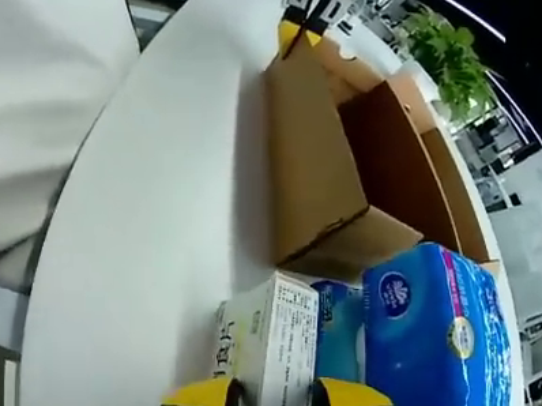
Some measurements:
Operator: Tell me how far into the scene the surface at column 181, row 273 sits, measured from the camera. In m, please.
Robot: 0.170 m
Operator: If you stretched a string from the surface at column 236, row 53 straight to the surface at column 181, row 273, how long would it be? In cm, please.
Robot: 31.4 cm
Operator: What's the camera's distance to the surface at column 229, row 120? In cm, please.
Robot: 27.2 cm
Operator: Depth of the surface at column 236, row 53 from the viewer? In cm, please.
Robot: 35.7 cm
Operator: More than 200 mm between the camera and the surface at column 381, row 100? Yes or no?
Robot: Yes
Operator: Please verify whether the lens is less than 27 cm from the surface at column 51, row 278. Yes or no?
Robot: Yes
